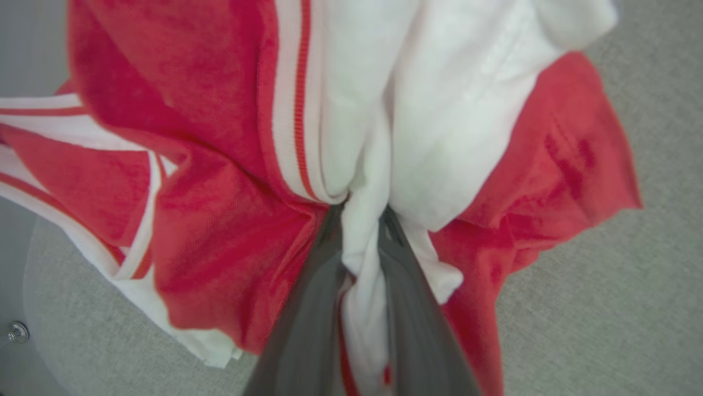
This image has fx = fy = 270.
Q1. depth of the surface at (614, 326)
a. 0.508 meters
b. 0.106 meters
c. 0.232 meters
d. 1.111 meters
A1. b.

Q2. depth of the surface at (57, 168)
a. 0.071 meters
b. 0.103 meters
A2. b.

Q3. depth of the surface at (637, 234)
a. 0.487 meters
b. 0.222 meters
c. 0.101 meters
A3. c.

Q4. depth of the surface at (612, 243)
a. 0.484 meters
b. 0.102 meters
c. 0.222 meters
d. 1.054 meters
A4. b.

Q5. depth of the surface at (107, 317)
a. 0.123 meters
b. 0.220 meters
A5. a.

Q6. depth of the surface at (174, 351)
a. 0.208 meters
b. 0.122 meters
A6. b.

